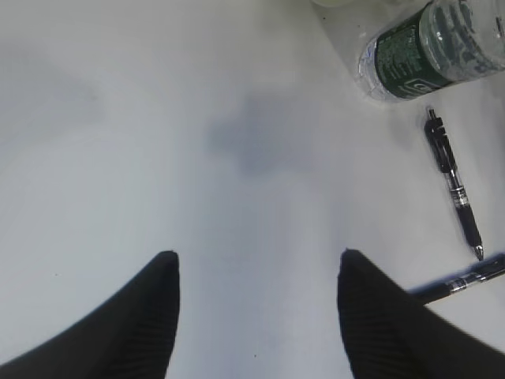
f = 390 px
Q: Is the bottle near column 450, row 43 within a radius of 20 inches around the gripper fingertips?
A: Yes.
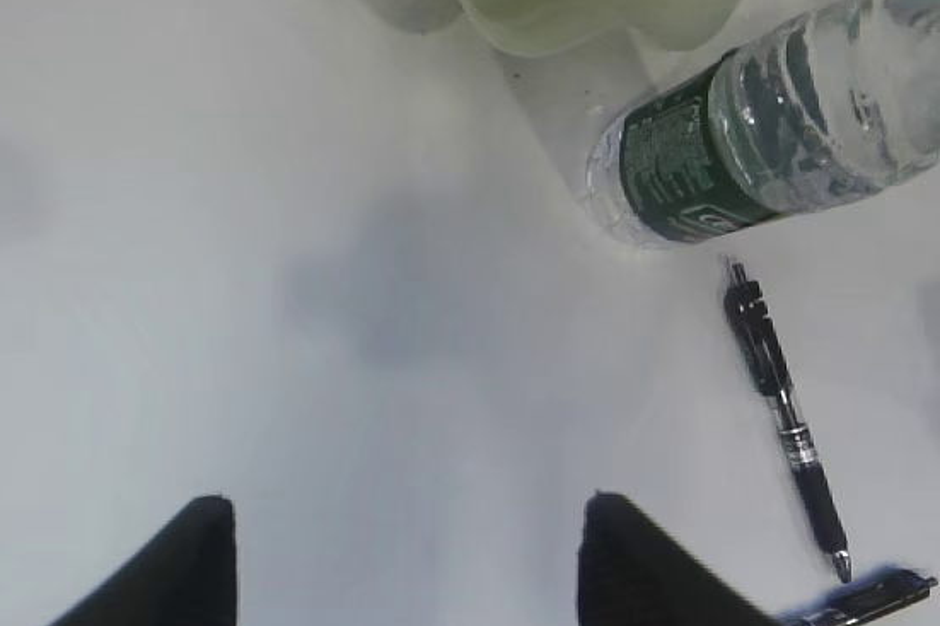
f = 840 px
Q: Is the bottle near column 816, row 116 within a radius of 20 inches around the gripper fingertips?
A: Yes.
